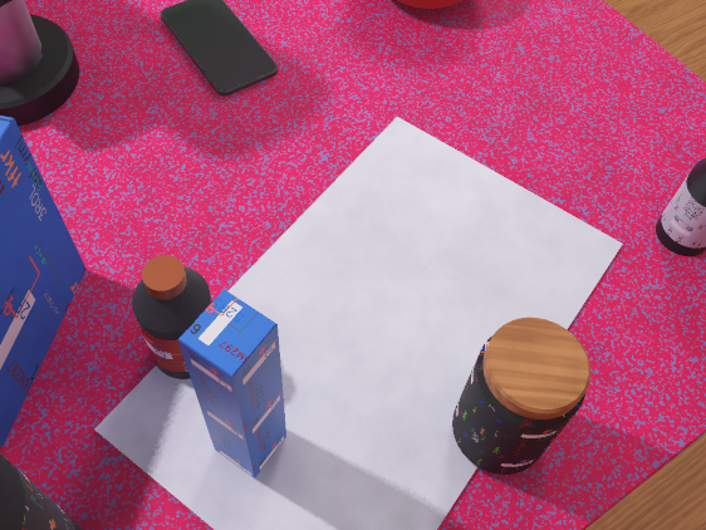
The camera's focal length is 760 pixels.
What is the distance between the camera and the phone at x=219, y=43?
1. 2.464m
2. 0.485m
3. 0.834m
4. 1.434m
3.
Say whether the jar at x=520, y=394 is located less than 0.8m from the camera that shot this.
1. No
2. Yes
2.
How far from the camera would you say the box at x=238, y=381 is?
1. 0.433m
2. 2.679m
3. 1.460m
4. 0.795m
1.
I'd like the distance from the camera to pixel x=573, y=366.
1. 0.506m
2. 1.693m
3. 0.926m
1.
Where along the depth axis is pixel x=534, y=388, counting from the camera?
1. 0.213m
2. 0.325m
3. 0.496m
3.
